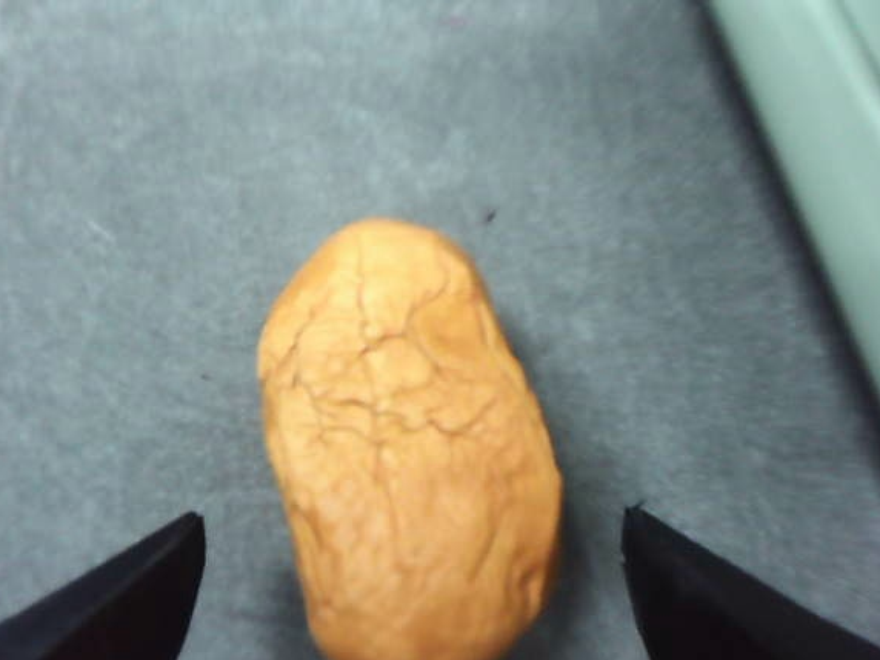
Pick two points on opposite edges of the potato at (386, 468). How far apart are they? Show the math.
True size ~ 4.5 cm
Edge pixels: (282, 493), (544, 431)
Apparent size = sqrt((544 - 282)**2 + (493 - 431)**2) = 269 px
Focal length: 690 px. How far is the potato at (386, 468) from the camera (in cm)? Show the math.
Distance = focal length * true size / apparent size = 690 * 4.5 / 269 = 11.5 cm
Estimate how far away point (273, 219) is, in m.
0.181
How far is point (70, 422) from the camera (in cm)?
16.0
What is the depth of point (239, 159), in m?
0.188
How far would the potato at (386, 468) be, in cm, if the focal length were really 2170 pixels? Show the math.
Distance = focal length * true size / apparent size = 2170 * 4.5 / 269 = 36.3 cm
